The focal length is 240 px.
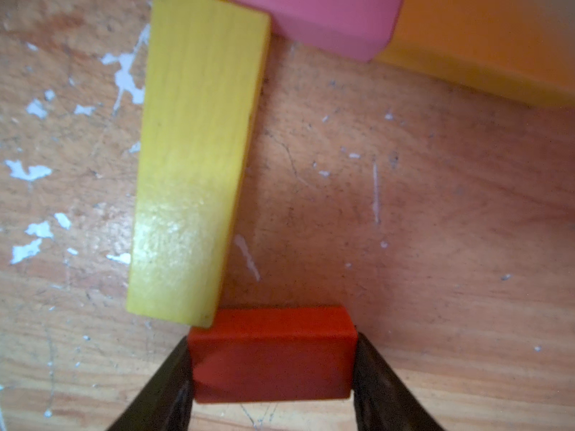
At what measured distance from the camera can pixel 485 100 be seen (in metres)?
0.086

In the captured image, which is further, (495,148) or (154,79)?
(495,148)

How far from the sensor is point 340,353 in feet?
0.287

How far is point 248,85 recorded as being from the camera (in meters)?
0.066

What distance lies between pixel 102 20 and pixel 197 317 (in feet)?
0.306

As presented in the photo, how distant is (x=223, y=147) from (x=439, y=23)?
0.065 m

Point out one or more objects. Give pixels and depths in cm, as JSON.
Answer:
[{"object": "small red block", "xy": [272, 336], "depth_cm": 8.4}, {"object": "pink block", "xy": [328, 22], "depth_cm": 6.3}, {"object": "orange block", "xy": [496, 49], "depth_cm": 6.7}, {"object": "long yellow block", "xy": [193, 168], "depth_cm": 7.1}]

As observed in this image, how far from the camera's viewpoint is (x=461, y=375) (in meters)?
0.118

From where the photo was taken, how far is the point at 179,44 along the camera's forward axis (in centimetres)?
6.3

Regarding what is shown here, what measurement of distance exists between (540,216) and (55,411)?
222 mm

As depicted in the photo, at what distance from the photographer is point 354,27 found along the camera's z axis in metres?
0.064

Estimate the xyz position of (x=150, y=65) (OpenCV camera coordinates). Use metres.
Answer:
(-0.038, -0.038, 0.064)

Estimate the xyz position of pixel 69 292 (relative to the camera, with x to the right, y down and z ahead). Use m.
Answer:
(-0.088, 0.029, 0.093)

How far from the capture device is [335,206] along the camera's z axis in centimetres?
9.2

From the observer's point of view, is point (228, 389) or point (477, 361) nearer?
point (228, 389)

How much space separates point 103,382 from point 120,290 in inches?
1.81

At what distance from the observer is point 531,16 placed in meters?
0.066
